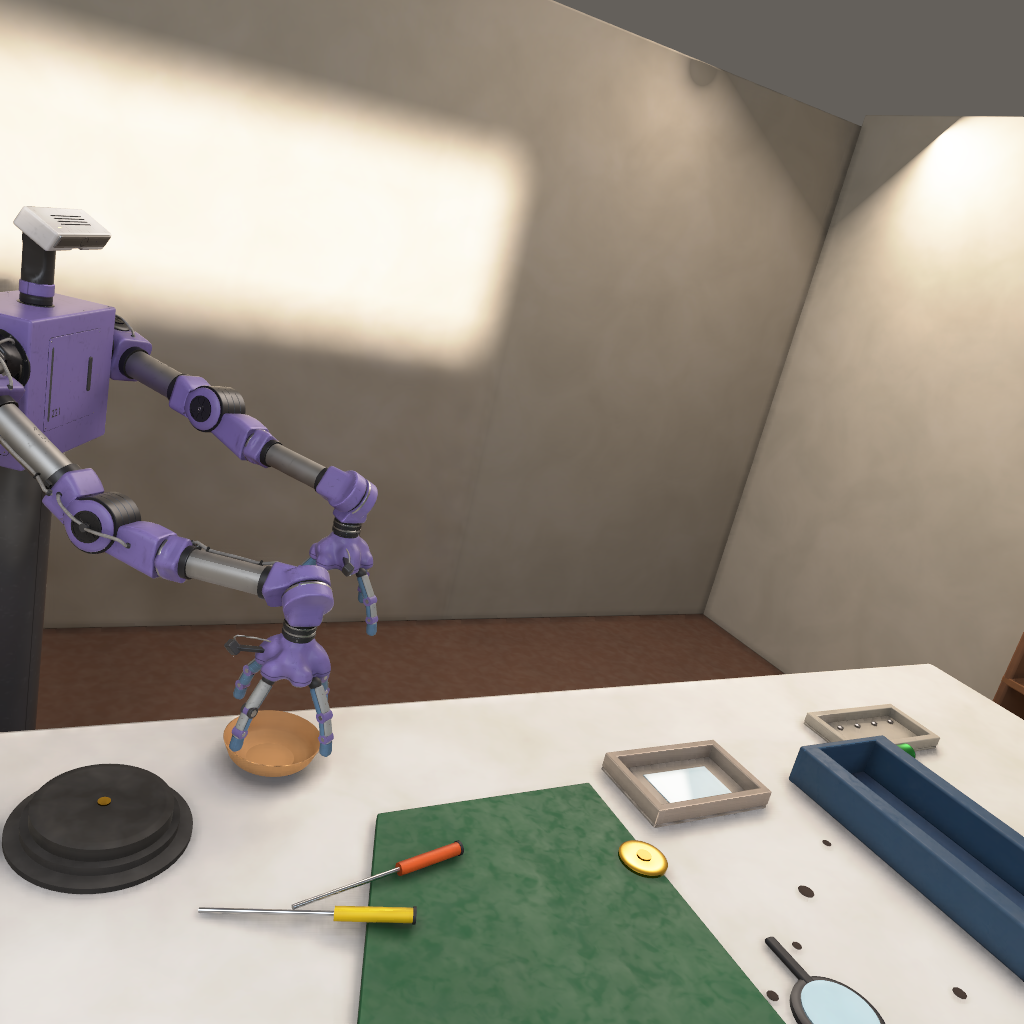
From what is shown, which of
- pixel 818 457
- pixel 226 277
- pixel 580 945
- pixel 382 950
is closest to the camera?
pixel 382 950

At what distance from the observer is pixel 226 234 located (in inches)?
120.51

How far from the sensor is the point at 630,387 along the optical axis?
4.126 metres

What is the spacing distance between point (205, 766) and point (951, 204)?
370.2cm

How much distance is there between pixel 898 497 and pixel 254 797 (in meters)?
3.249

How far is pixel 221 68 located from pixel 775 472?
3.105 meters

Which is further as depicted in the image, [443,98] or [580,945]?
[443,98]

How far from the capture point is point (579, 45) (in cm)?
339.5

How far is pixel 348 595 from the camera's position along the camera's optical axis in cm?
383.5

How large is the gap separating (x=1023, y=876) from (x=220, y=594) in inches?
112.41

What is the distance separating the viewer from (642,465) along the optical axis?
170.85 inches

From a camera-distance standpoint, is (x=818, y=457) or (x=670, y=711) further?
(x=818, y=457)

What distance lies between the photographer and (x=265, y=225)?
122.41 inches

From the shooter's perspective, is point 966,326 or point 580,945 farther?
point 966,326

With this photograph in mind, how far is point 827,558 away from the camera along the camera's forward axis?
423.9 cm

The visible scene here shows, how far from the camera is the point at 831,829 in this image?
191.9 centimetres

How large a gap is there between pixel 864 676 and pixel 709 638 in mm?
1896

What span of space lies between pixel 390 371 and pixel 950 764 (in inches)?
93.82

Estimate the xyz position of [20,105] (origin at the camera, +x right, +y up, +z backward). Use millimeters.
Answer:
(-1482, 1226, -2658)

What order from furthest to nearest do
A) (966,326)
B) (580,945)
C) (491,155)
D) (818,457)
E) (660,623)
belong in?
(660,623) → (818,457) → (966,326) → (491,155) → (580,945)

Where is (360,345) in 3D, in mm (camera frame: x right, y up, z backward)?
(-591, 649, -3437)

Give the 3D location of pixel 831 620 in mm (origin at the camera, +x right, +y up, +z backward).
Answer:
(1524, -517, -4204)

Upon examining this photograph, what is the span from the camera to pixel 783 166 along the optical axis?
4060 millimetres
